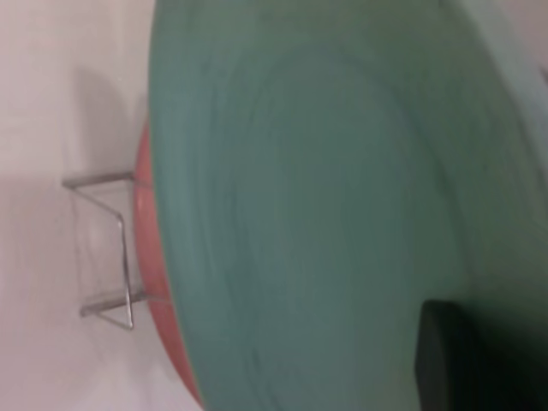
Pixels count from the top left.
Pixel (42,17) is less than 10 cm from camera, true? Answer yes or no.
No.
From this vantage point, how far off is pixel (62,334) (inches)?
13.6 in.
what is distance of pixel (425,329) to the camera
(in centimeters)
11.9 cm.
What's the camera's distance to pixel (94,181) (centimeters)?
35.3 cm.
